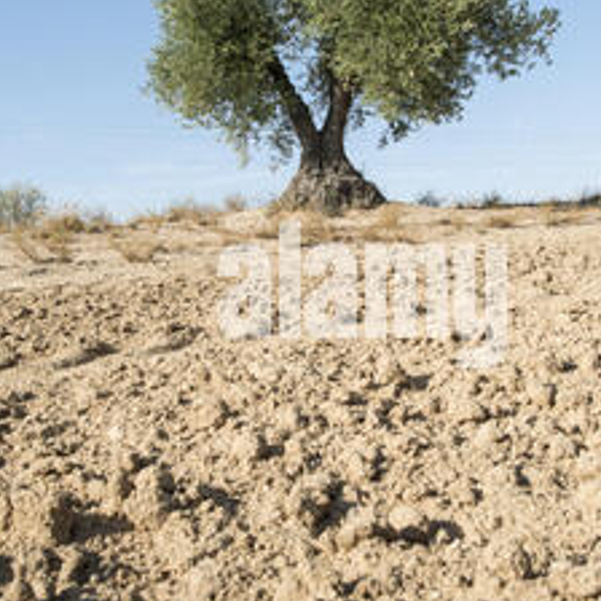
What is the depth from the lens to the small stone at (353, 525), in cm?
260.7
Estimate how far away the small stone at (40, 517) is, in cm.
276.8
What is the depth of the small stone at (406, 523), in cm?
264.5
